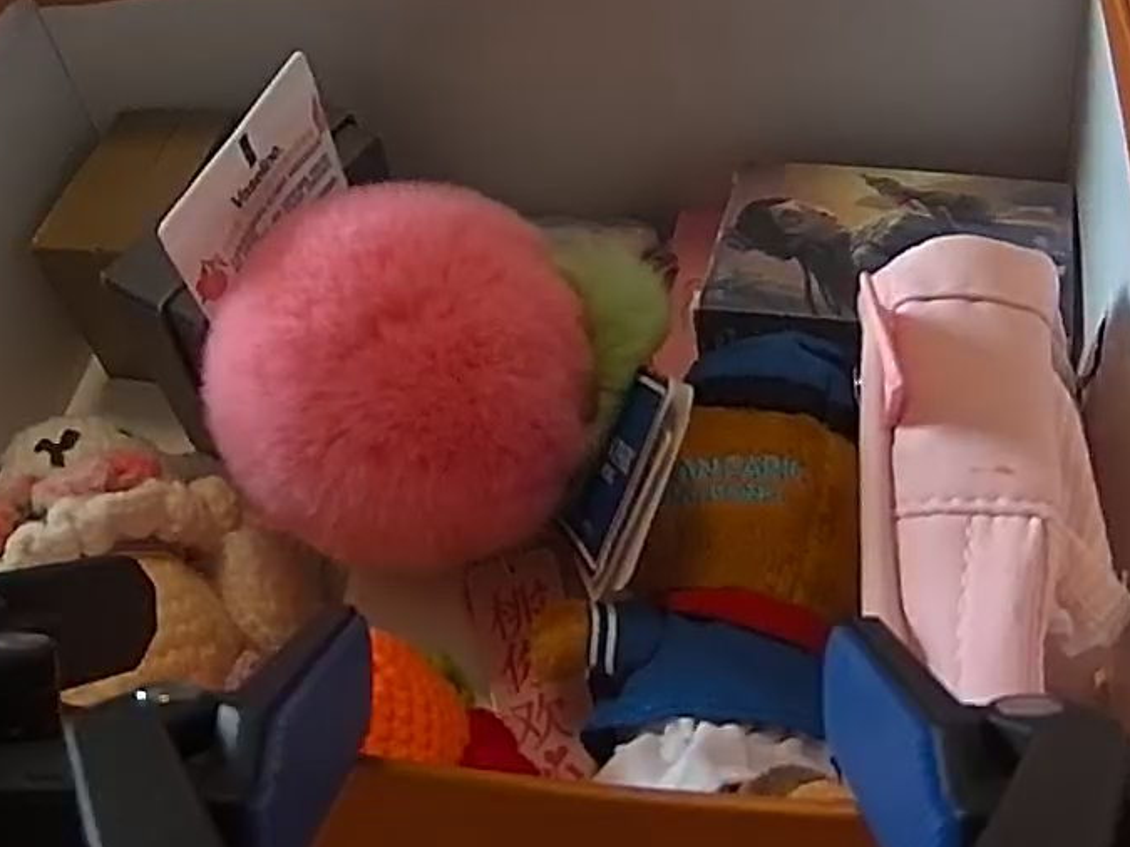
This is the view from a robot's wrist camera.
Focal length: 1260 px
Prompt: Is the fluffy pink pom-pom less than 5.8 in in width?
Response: yes

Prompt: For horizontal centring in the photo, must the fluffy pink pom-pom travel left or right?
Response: right

